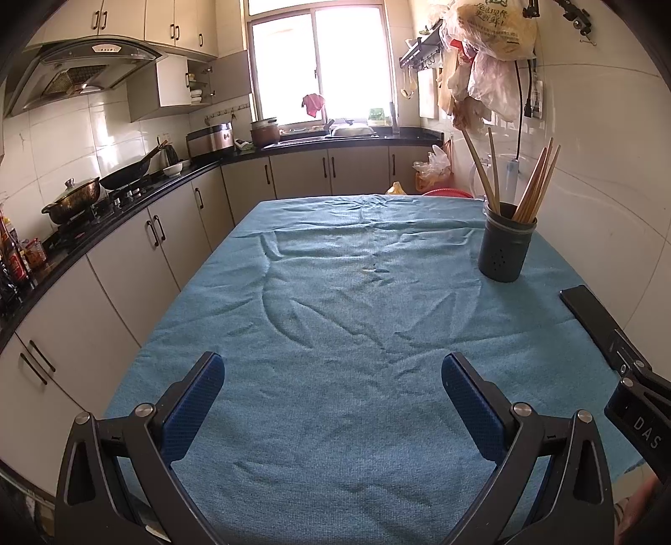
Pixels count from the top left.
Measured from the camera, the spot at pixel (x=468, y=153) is 99.4 centimetres away.
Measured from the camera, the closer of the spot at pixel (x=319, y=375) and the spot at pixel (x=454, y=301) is the spot at pixel (x=319, y=375).
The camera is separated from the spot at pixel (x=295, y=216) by 57.6 centimetres.
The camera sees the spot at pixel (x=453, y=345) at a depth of 25.3 centimetres.
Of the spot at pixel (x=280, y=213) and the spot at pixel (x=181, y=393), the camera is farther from the spot at pixel (x=280, y=213).
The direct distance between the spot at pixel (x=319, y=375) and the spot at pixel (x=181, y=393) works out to 17.9 centimetres.
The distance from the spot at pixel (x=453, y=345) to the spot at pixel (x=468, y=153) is 111.8 centimetres.
